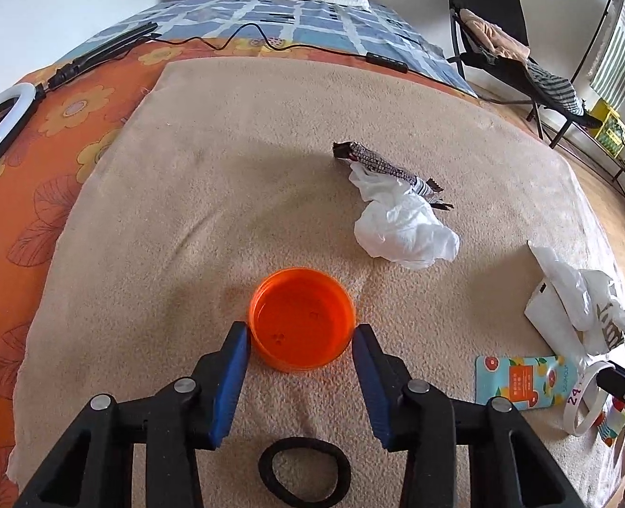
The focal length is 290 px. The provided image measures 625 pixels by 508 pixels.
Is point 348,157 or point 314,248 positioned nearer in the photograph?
point 314,248

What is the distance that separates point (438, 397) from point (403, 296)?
0.300 feet

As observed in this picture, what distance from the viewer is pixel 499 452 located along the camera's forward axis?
45 millimetres

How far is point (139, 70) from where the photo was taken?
26.8 cm

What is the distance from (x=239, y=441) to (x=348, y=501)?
5.8cm

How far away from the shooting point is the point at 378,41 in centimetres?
50.8

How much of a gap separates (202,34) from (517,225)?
1.917 ft

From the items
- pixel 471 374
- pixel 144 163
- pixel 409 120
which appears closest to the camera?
pixel 471 374

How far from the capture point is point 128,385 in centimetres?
10.4

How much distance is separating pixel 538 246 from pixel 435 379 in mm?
177

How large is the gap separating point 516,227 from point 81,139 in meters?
0.406

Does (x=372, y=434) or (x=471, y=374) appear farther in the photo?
(x=471, y=374)

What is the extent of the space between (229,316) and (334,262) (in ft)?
0.206

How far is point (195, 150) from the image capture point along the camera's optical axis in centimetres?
18.5

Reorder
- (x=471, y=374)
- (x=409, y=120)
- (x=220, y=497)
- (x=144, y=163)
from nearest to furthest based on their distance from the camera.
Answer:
1. (x=220, y=497)
2. (x=471, y=374)
3. (x=144, y=163)
4. (x=409, y=120)

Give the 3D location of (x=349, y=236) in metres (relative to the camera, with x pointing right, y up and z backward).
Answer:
(0.022, 0.010, -0.169)

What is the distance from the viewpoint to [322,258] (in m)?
0.158

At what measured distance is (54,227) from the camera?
14.5 centimetres

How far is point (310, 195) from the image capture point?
0.590 ft

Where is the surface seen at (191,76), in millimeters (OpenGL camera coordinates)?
(-123, 186, -241)

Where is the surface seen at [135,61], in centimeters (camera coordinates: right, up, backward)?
(-24.4, 27.3, -28.3)

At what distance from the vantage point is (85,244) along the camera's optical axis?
0.441 ft

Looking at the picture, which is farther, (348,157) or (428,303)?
(348,157)
